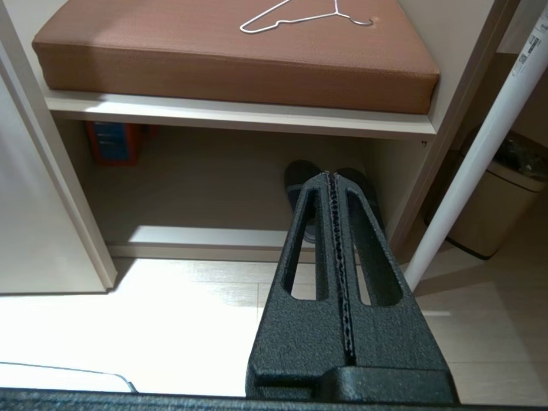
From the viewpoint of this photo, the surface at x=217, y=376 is 0.769 meters away.
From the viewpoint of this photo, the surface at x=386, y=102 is 0.676 meters away.
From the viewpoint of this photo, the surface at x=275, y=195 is 1.015 meters away.
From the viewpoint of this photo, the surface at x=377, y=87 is 0.656 meters away.
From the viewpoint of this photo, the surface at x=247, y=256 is 0.940 meters away.
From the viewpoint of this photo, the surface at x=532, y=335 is 0.846 meters away.
